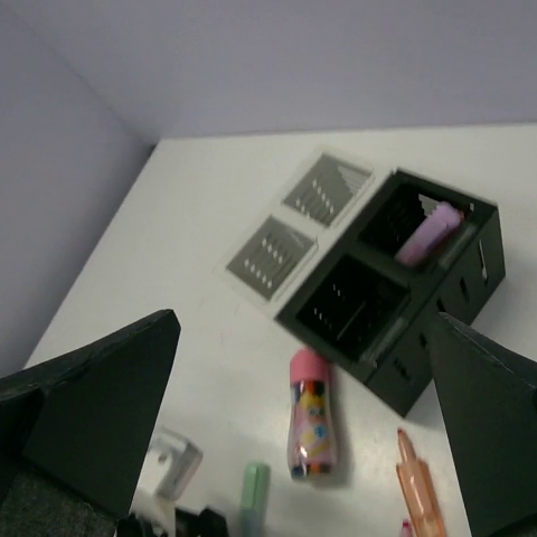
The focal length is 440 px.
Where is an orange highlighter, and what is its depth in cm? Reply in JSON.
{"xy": [413, 472], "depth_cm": 39.8}
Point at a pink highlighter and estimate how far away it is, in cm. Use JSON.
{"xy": [443, 220], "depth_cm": 37.3}
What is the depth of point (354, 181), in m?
0.498
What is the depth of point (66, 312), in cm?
74.5
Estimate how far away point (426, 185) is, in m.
0.406
